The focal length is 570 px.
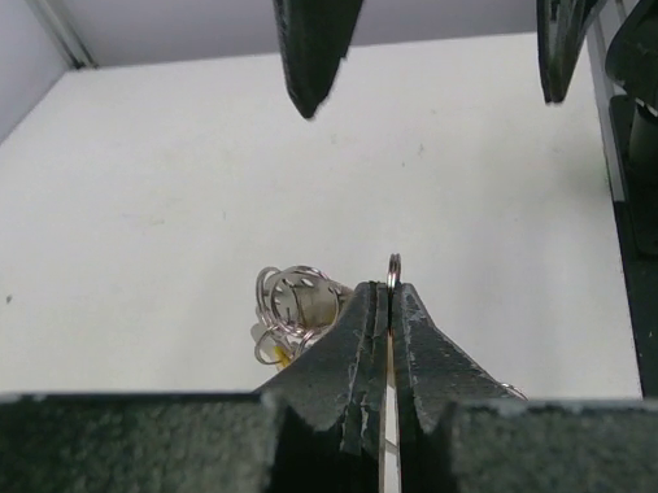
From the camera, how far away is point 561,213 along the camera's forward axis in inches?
17.09

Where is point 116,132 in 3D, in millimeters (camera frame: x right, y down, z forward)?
(-243, -132, 678)

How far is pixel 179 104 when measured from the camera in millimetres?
687

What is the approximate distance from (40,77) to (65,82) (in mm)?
42

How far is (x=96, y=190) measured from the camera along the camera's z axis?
24.15 inches

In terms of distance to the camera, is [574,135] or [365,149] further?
[365,149]

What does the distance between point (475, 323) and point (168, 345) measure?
9.27 inches

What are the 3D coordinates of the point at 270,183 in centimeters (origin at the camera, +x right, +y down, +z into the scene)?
(-5.4, -6.1, 55.2)

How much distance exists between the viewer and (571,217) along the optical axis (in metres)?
0.429

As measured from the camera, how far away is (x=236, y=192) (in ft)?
1.818

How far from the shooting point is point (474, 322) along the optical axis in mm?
392

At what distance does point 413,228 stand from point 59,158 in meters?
0.434

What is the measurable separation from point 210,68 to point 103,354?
408mm

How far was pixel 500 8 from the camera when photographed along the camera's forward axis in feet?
2.169

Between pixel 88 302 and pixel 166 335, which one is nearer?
pixel 166 335

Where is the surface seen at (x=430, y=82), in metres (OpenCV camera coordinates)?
(0.109, -0.175, 0.588)

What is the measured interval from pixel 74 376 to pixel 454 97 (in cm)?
41.8

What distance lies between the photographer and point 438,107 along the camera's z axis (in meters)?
0.558

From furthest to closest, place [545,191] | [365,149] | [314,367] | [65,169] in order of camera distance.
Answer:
[65,169], [365,149], [545,191], [314,367]

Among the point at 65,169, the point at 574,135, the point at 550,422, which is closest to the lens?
the point at 550,422

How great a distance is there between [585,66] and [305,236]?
1.079 ft

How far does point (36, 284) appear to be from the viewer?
536mm

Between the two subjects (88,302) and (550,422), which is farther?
(88,302)
